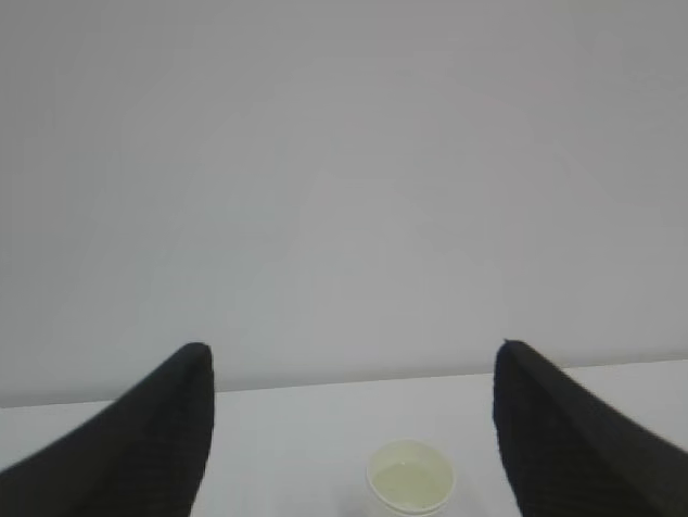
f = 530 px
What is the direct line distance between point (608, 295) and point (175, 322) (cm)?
54.0 centimeters
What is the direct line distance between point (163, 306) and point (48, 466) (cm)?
56.6 centimeters
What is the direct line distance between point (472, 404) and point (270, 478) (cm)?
25.2 centimeters
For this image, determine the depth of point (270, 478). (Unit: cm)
51.7 centimeters
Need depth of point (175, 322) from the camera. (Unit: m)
0.623 meters
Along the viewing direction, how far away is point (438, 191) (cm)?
59.1 centimeters
